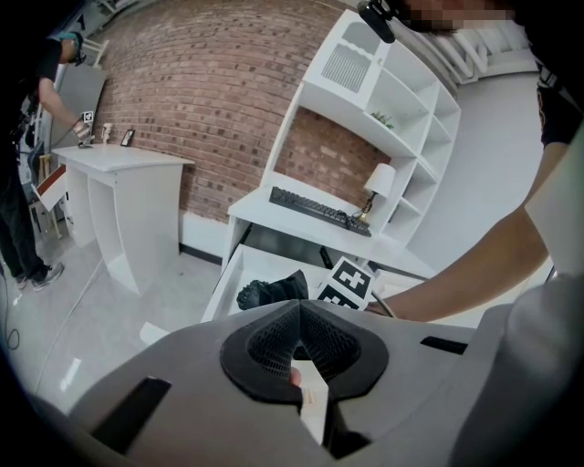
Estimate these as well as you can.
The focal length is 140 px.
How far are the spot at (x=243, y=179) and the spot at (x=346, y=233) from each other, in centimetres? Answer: 74.4 centimetres
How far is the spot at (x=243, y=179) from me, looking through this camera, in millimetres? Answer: 849 millimetres
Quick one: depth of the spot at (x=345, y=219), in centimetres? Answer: 53.1 centimetres
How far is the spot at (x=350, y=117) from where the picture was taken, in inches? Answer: 21.8 inches
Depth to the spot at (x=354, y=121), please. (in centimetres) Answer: 58.0 centimetres
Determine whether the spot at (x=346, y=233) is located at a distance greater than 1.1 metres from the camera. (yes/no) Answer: no
